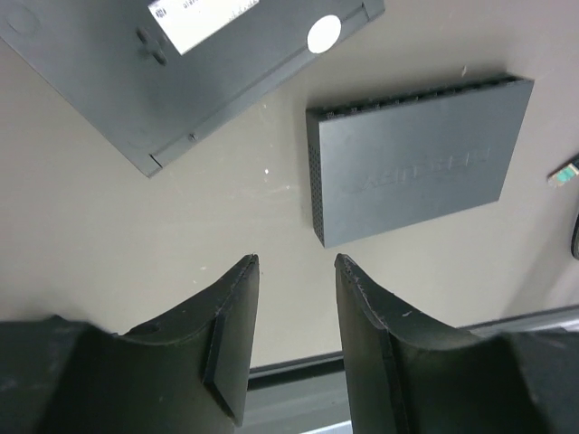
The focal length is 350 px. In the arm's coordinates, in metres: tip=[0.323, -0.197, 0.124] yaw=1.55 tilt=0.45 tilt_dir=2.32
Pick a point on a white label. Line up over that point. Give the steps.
White label: at (196, 20)
Spot straight below the gripper: (244, 163)
Error right in the picture ≈ -0.021 m
Error up in the picture ≈ 0.087 m
Picture right, in the arm's axes = (cos(yaw), sin(yaw)) = (cos(1.55), sin(1.55)) = (0.021, 1.000)
Picture up, in the arm's axes = (-sin(yaw), cos(yaw)) = (-1.000, 0.021)
Move = error right × picture right + error up × picture up = -0.021 × (0.021, 1.000) + 0.087 × (-1.000, 0.021) = (-0.087, -0.019) m
New position = tip + move = (0.323, -0.197) + (-0.087, -0.019) = (0.236, -0.216) m
Distance to move = √((-0.087)² + (-0.019)²) = 0.089 m
Lined up to begin with (within 0.02 m)? 0.089 ≥ 0.02, so no
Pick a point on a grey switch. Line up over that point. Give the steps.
Grey switch: at (416, 172)
Spot straight below the gripper: (244, 163)
Error right in the picture ≈ 0.118 m
Error up in the picture ≈ -0.014 m
Picture right, in the arm's axes = (cos(yaw), sin(yaw)) = (cos(1.55), sin(1.55)) = (0.021, 1.000)
Picture up, in the arm's axes = (-sin(yaw), cos(yaw)) = (-1.000, 0.021)
Move = error right × picture right + error up × picture up = 0.118 × (0.021, 1.000) + (-0.014) × (-1.000, 0.021) = (0.016, 0.118) m
New position = tip + move = (0.323, -0.197) + (0.016, 0.118) = (0.339, -0.079) m
Distance to move = √(0.016² + 0.118²) = 0.119 m
Lined up to begin with (within 0.02 m)? 0.119 ≥ 0.02, so no
